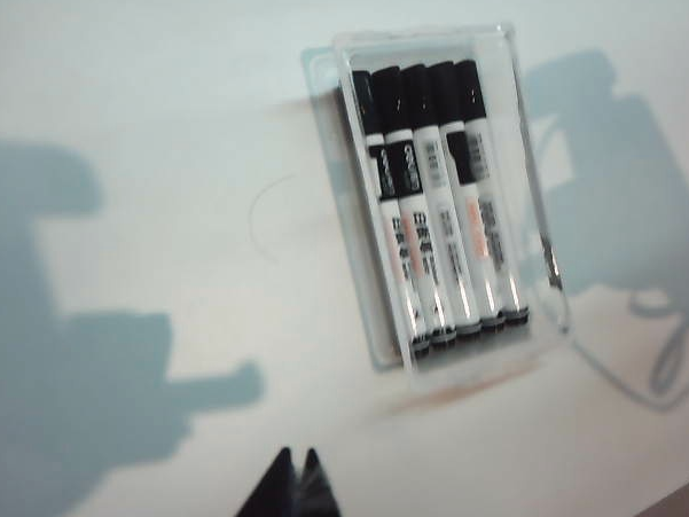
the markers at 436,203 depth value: 25.9 centimetres
